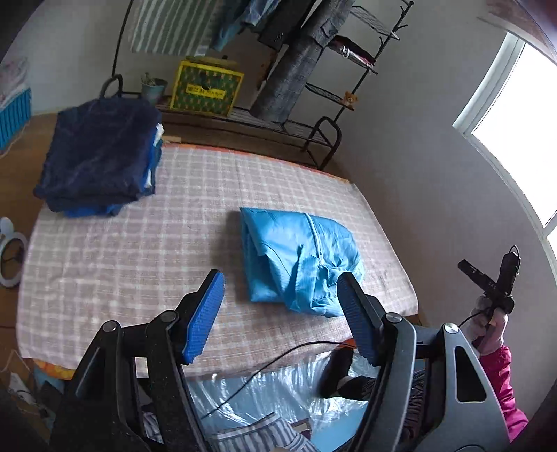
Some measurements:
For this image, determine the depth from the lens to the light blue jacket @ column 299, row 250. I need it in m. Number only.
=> 0.496
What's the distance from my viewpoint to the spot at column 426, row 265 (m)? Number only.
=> 1.107
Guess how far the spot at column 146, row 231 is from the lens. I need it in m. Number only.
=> 0.381
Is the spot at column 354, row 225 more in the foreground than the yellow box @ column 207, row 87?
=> yep
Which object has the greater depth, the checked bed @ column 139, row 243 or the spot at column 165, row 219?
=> spot at column 165, row 219
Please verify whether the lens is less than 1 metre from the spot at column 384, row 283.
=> yep
